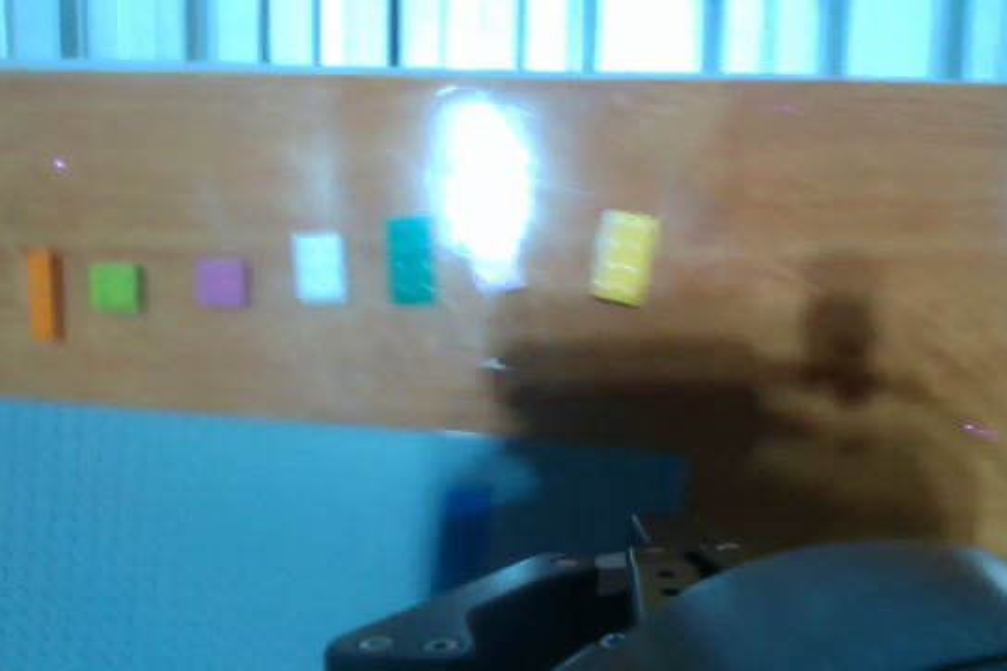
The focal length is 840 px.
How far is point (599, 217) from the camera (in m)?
0.311
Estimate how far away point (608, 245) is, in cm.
30.4
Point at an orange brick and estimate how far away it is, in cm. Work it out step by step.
Position in the image: (43, 260)
Endpoints: (43, 251), (48, 339)
Size in the image = sqrt((48 - 43)**2 + (339 - 251)**2) = 88 px
Actual size ~ 3.1 cm
Distance = focal length * actual size / size in the image = 840 * 3.1 / 88 = 29.6 cm
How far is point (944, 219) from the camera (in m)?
0.315
